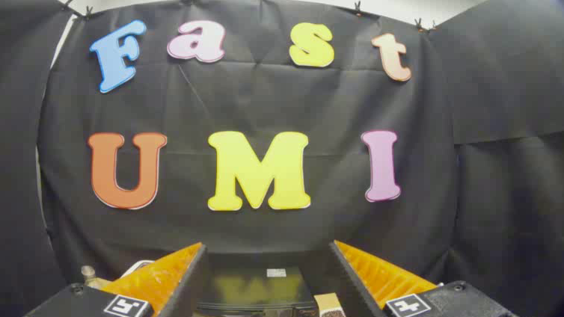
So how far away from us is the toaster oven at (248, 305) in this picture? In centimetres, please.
around 40.4 centimetres
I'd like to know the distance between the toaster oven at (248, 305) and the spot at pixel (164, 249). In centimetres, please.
around 44.8 centimetres
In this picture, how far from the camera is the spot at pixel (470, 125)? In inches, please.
around 32.1 inches
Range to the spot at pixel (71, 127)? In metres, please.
around 0.666 metres
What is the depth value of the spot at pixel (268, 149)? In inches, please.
around 32.5 inches
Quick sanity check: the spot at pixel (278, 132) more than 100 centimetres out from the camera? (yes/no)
no
